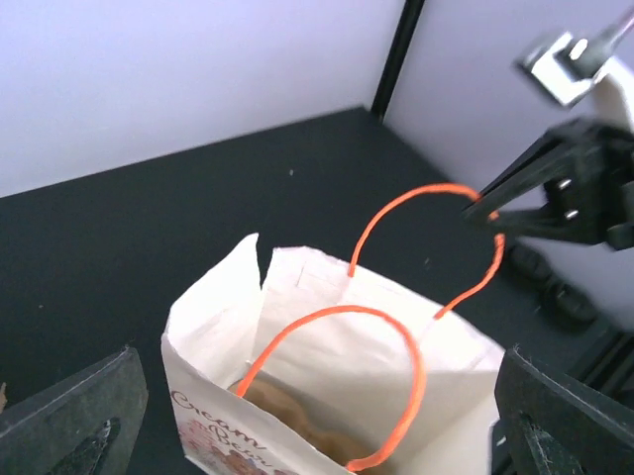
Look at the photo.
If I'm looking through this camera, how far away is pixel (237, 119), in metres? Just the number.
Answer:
0.781
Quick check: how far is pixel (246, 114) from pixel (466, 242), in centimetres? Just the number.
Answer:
49.8
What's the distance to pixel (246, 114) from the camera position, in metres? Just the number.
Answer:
0.784
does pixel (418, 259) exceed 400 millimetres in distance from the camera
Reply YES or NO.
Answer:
YES
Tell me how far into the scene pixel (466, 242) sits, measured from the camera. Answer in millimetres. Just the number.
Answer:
723
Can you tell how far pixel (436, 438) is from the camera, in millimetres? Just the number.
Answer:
352
